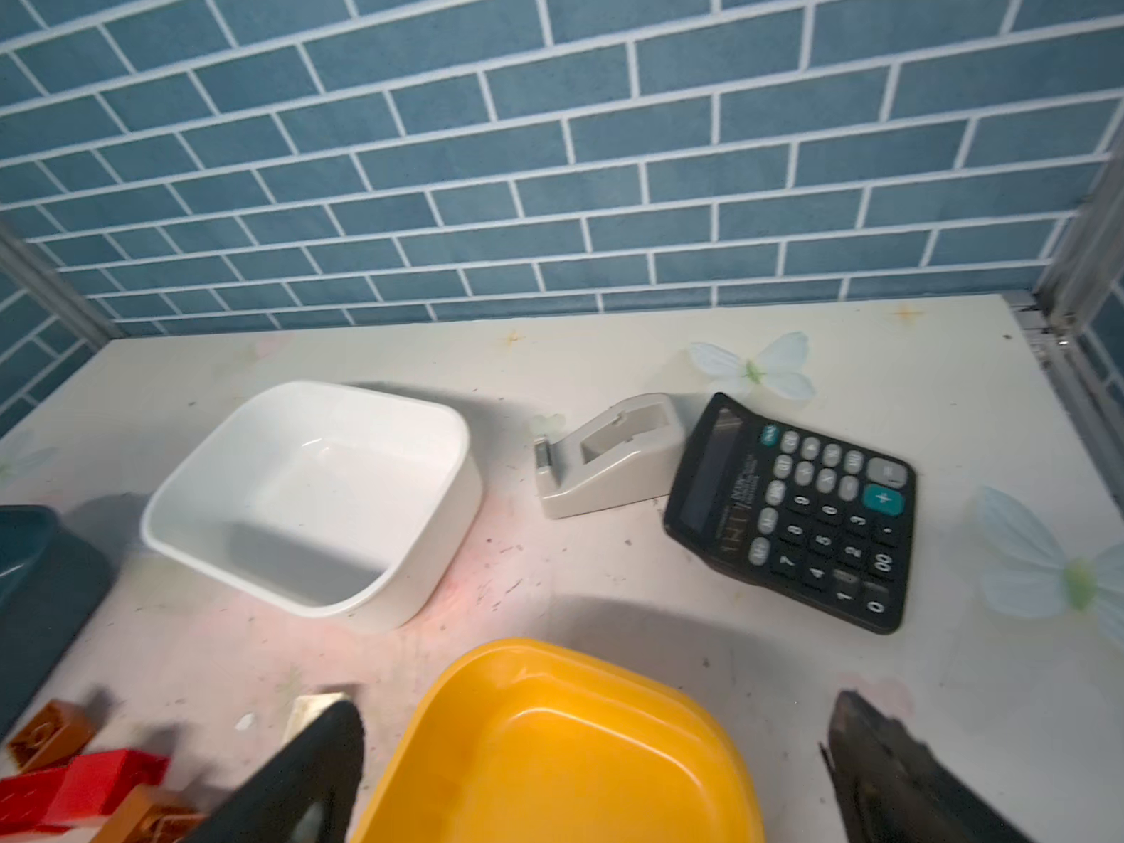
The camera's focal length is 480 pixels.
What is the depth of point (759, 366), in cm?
43.0
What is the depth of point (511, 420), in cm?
44.4
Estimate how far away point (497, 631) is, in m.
0.326
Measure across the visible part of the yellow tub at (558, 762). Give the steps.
Physical size: about 15.7 cm
Edges: (399, 745), (734, 745)
Size in pixels = 734 - 399 = 335 px
